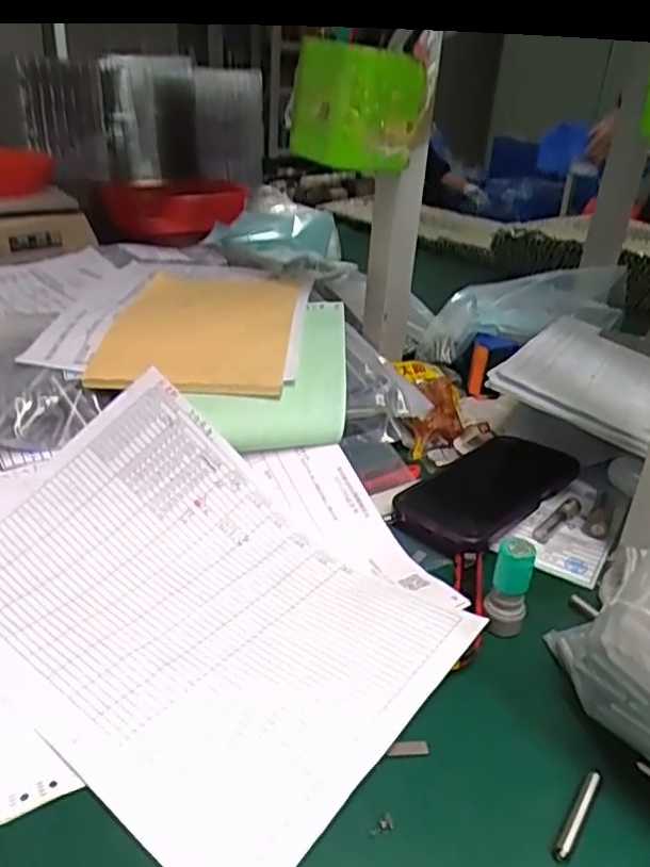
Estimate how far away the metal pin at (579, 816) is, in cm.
32.1
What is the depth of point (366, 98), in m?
0.491
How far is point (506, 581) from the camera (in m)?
0.400
